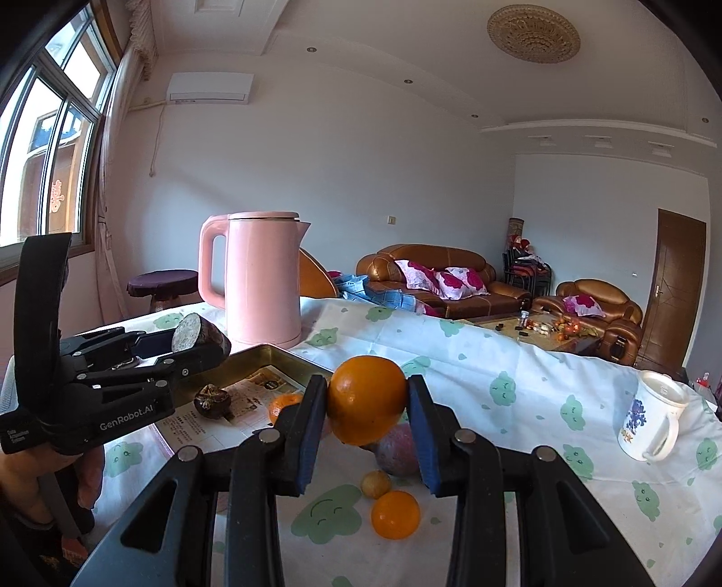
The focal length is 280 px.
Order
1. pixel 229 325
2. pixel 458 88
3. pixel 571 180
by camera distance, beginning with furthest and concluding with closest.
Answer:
1. pixel 571 180
2. pixel 458 88
3. pixel 229 325

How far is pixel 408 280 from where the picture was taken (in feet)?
8.307

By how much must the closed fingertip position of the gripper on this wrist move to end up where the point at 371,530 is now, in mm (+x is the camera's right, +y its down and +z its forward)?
(4, 129, 31)

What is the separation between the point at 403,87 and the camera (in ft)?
8.293

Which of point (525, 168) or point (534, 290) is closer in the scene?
point (534, 290)

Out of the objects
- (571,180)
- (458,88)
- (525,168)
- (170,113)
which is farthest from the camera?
(525,168)

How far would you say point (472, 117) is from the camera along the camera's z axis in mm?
2990

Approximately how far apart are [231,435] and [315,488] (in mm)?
107

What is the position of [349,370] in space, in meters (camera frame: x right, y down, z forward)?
(-0.006, 0.025, 0.113)

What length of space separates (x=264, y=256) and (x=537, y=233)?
15.034 ft

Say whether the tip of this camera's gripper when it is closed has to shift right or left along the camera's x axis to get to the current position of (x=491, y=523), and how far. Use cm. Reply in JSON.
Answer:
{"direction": "right", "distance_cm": 2.7}

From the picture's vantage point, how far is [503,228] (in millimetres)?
4012

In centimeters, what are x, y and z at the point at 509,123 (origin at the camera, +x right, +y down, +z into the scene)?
(207.6, -267.0, 288.4)

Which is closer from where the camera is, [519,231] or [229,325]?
[229,325]

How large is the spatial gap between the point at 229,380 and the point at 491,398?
1.171 feet

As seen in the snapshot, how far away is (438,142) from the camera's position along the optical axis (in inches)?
118.54

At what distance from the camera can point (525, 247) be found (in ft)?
12.148

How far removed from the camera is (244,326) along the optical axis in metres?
0.428

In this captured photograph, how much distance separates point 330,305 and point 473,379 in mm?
309

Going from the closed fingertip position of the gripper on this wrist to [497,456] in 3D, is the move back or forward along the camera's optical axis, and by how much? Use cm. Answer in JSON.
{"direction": "back", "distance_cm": 6.4}

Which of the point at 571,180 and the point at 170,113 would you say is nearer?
the point at 170,113

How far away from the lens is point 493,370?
39.2 cm

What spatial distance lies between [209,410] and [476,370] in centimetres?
37.1

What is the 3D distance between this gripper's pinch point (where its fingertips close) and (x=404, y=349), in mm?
328

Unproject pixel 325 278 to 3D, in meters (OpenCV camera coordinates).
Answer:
(-0.203, -0.166, 1.420)

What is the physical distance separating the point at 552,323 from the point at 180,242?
312.6 centimetres

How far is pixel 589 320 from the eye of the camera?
2318 mm
